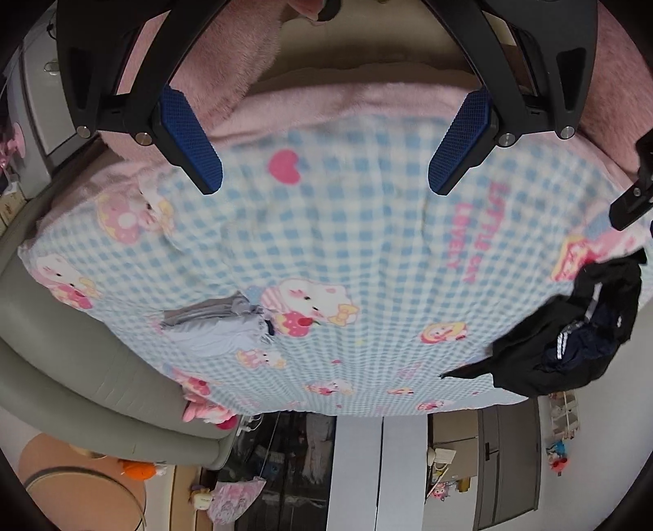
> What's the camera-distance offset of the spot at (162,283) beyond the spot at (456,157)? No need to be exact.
25 centimetres
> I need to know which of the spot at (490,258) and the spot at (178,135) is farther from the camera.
the spot at (490,258)
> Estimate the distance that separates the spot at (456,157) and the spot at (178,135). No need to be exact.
10 centimetres
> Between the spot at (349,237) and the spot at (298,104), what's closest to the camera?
the spot at (298,104)
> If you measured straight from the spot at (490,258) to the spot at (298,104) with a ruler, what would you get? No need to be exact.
31 centimetres
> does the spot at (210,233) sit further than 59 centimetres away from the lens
no
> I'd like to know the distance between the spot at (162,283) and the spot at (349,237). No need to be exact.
29 centimetres
